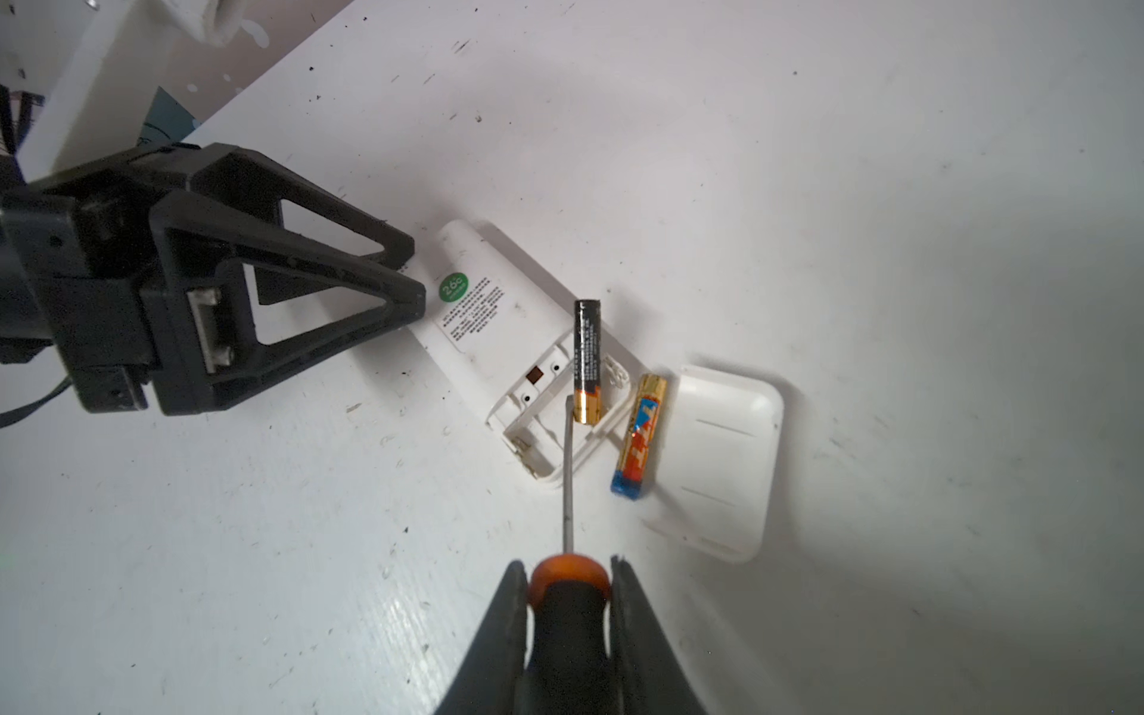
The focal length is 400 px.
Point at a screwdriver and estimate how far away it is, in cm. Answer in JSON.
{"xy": [566, 681], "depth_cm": 6.1}
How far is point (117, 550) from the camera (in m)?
0.202
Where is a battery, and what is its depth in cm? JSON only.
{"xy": [653, 385], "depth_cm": 14.7}
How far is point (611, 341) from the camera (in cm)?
17.0
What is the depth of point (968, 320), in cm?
13.5
